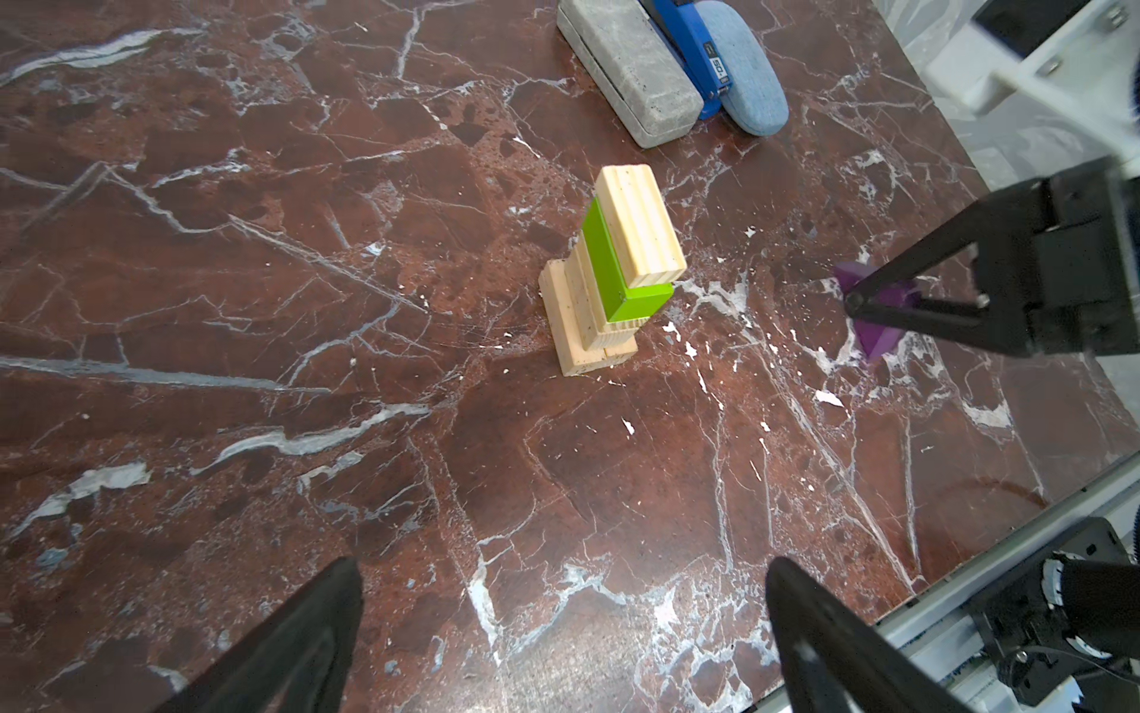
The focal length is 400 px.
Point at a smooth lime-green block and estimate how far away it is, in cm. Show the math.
Position in the image: (627, 303)
Opposite edges: (585, 240), (651, 315)
Span in pixels = sqrt((651 - 585)^2 + (315 - 240)^2) = 100 px
Real span ≈ 5.7 cm
Distance = focal length * real span / span in pixels = 400 * 5.7 / 100 = 22.8 cm
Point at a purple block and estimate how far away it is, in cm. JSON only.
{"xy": [876, 337], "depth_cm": 23.7}
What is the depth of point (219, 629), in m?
0.20
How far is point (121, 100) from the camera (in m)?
0.27
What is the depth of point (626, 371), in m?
0.31
